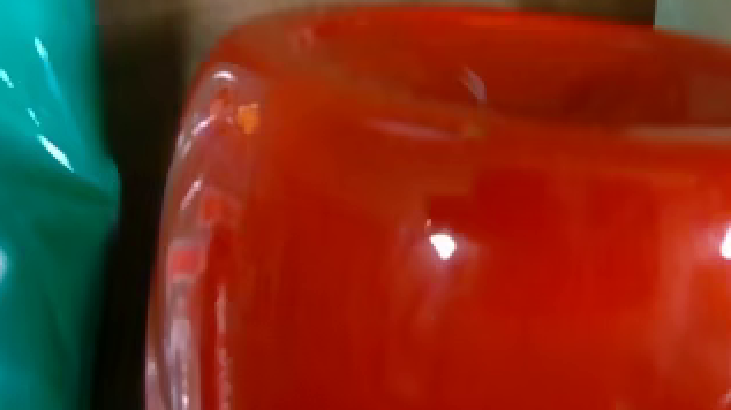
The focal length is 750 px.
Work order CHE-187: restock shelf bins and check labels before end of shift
Operator: I need to know: is the spot at pixel [127, 348] nearer the camera than the point seen at [517, 284] is? Yes or no?
Robot: No
Operator: I want to know how far the spot at pixel [93, 56] is from the camera. Measure in millimetres.
Robot: 89 millimeters
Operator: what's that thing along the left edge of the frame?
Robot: a shiny, creased green item, maybe plastic packaging
Operator: Give me the range from the camera to the spot at pixel [247, 19]. Measure in millimetres.
Robot: 93 millimeters
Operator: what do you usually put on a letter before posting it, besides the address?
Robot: a postage stamp
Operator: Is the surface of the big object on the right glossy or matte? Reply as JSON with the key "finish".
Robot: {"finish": "glossy"}
Operator: Where along the depth axis is the spot at pixel [102, 109], counting from the camera? Measure in millimetres.
Robot: 94 millimeters
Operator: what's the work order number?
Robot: CHE-187
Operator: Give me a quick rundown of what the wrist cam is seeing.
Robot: A shiny, rounded red object fills most of the view, with bright light reflections on its surface. A glossy green item sits along the left edge, with a dark gap between the two. The background at the top is brownish, with a pale patch in the upper right corner.
